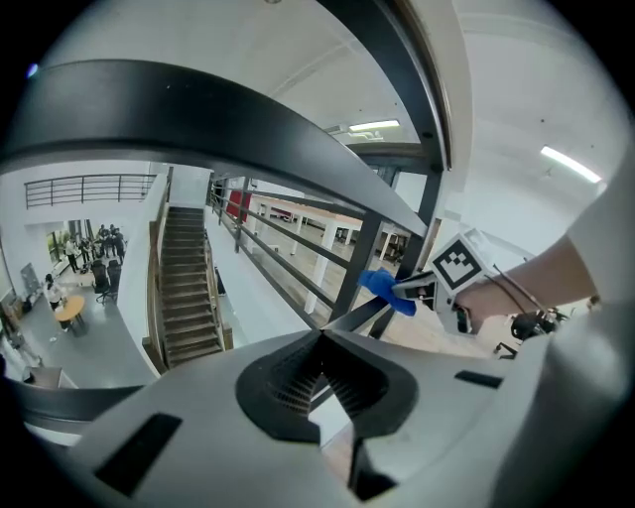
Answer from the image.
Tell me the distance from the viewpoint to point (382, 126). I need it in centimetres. 240.6 centimetres
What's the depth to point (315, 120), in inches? 140.4 inches
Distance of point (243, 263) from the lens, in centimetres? 137.7 centimetres
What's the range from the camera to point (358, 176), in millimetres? 142 millimetres
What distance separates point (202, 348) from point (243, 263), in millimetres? 3017 millimetres
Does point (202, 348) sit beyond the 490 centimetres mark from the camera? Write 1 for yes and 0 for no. 0
